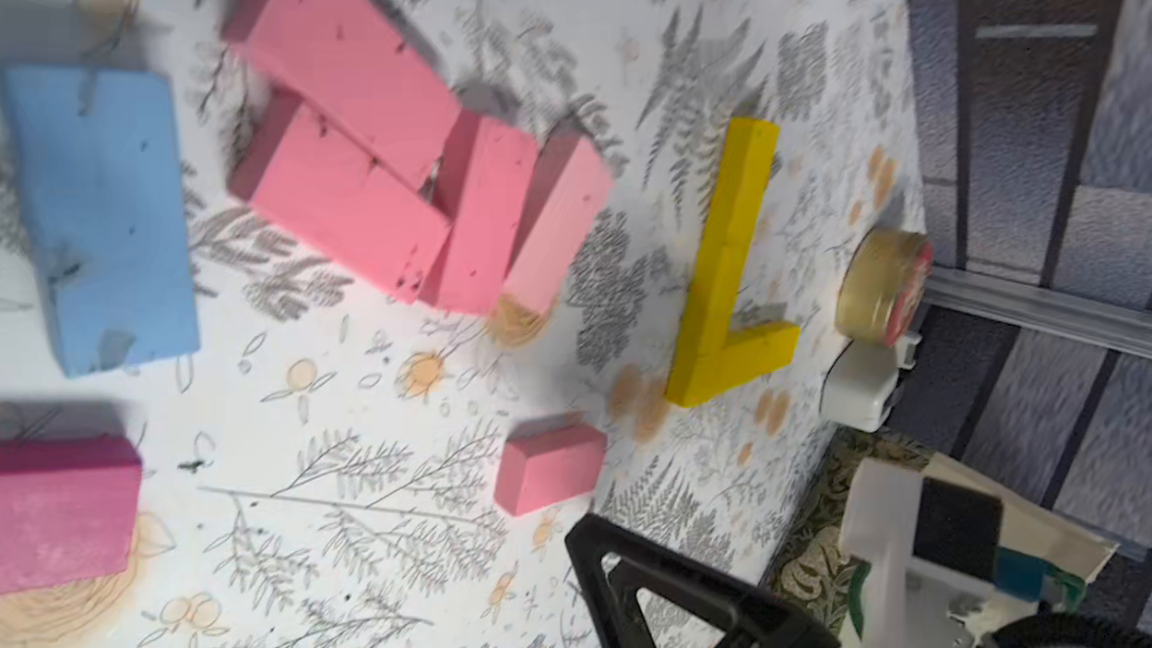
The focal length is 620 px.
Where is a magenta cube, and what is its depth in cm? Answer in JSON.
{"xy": [50, 514], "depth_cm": 14.0}
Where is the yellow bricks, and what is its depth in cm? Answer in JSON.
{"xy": [729, 264], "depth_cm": 33.8}
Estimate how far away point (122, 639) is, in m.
0.178
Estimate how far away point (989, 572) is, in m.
0.204
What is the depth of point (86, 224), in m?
0.128
